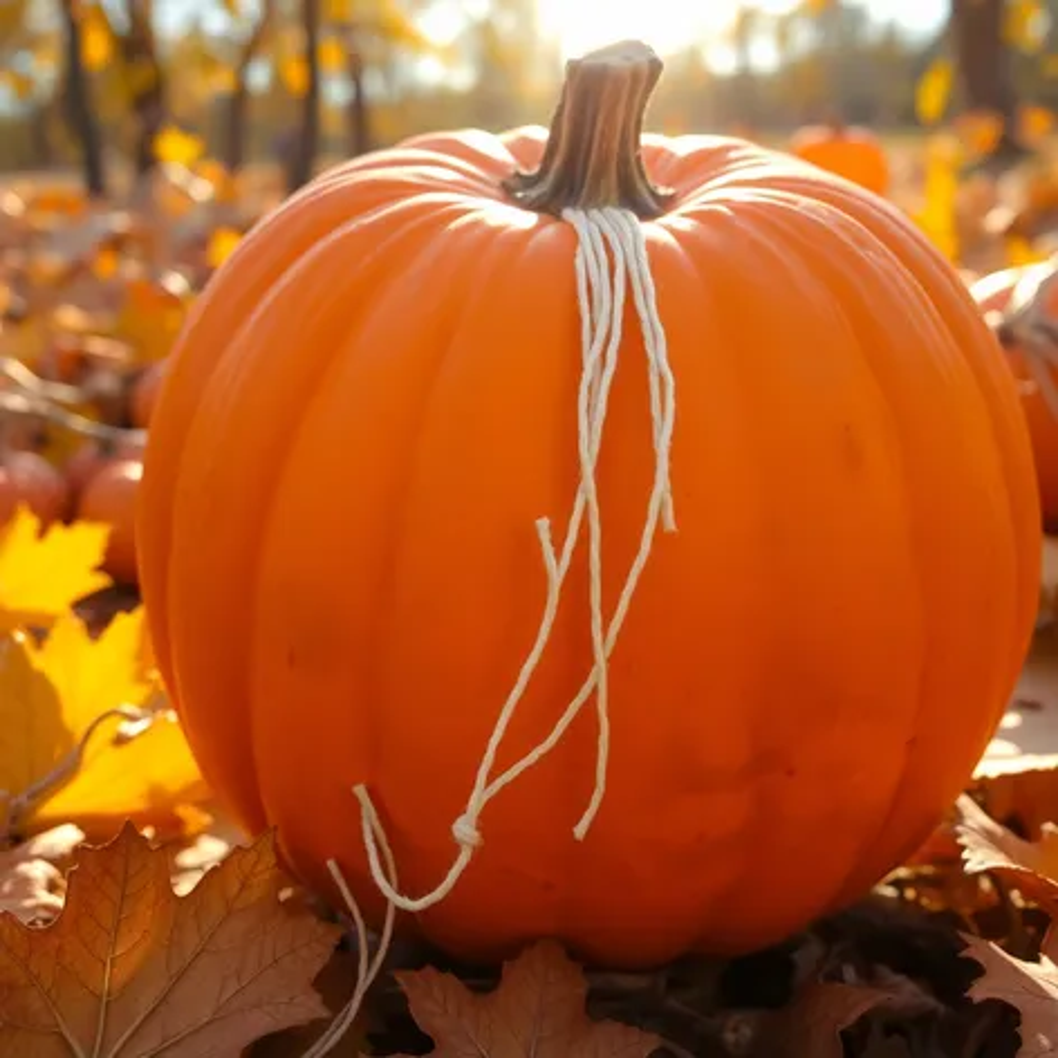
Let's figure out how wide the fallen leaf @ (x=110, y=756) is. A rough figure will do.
3 inches.
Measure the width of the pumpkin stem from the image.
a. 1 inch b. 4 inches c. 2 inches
c.
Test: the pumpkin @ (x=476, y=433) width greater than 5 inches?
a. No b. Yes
b.
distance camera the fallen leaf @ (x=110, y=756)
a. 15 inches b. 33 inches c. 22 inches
b.
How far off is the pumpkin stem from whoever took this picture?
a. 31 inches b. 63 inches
a.
